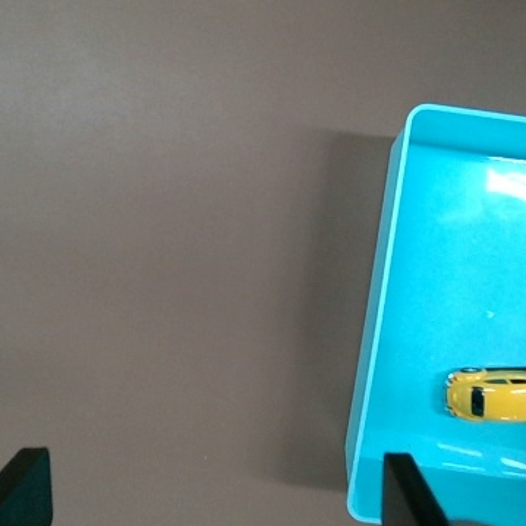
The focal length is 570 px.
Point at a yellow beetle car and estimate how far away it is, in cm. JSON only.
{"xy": [504, 394], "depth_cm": 48.0}
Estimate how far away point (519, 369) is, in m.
0.51
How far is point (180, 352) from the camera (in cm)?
52.1
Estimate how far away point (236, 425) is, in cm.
52.5
